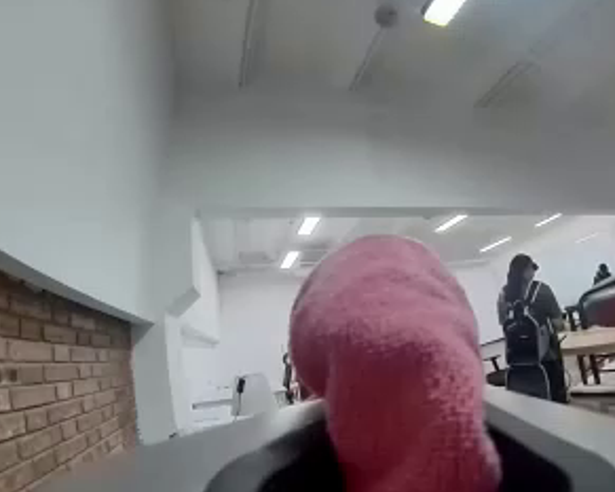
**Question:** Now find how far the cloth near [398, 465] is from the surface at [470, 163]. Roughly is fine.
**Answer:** Around 10 feet.

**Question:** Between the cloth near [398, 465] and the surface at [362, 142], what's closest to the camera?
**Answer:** That would be the cloth near [398, 465].

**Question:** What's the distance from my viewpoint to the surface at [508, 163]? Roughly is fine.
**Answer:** Looks like 9 feet.

